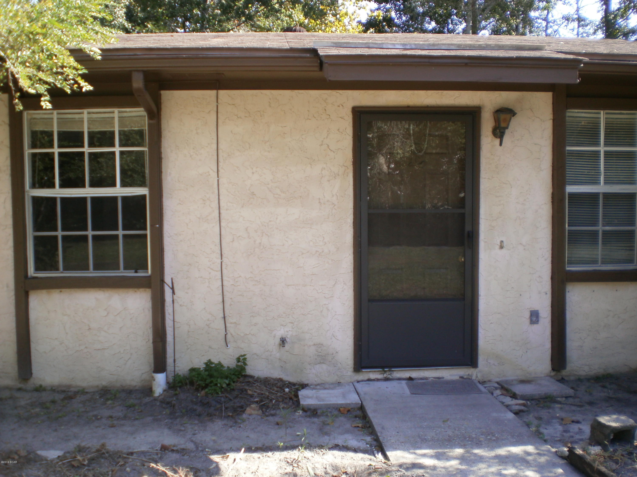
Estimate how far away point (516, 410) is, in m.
4.656
